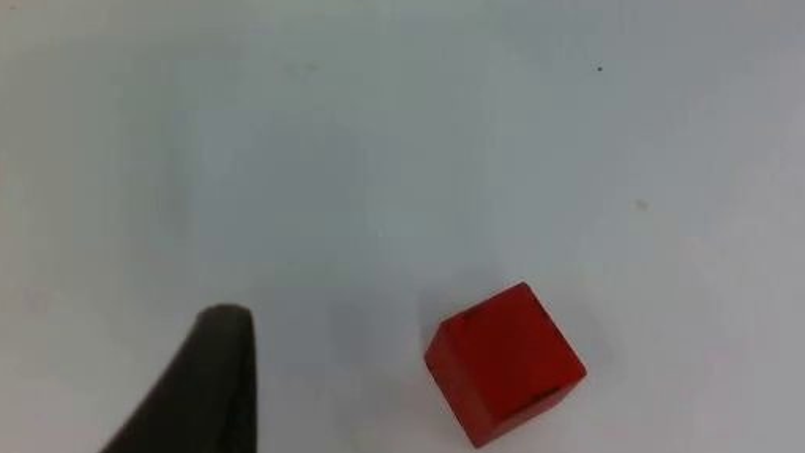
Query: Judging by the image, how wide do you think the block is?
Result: 6.6 cm
